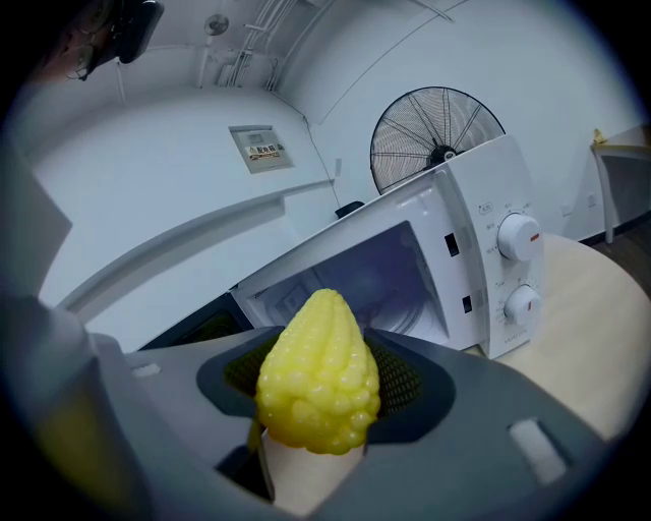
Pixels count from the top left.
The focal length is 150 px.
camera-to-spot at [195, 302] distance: 0.771 meters
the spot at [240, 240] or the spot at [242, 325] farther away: the spot at [240, 240]
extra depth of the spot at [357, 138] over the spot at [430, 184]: 1.126 meters
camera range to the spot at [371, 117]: 1.068 meters
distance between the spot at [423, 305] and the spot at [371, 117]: 1.584 meters
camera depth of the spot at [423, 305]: 0.248 meters
